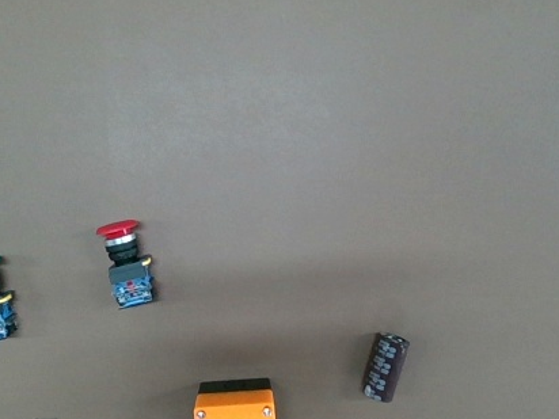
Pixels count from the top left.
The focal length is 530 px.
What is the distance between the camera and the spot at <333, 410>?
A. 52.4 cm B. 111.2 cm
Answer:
A
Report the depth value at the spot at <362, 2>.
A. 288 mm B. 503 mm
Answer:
B
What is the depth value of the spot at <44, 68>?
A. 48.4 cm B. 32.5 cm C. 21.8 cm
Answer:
A
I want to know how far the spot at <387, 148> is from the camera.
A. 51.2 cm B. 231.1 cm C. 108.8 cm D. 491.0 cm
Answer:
A
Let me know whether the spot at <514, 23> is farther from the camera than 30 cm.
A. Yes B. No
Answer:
A
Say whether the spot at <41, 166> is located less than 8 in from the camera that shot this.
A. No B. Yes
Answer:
A
